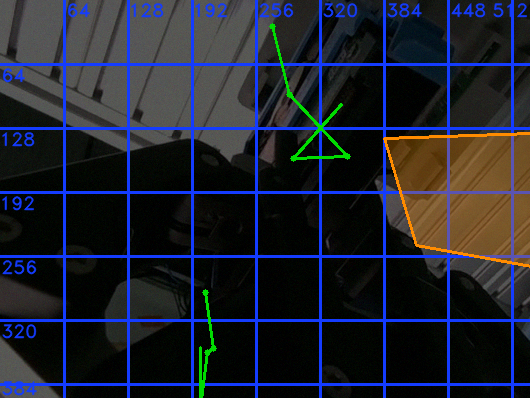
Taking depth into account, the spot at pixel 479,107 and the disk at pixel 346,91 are twenty-nine centimetres apart.
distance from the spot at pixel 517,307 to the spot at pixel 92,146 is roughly one hundred twenty centimetres
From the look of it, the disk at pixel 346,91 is fourteen centimetres from the camera.
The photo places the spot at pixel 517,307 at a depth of forty-nine centimetres.
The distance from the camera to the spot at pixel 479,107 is thirty-seven centimetres.
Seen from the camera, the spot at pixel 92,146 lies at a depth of one hundred thirty-three centimetres.
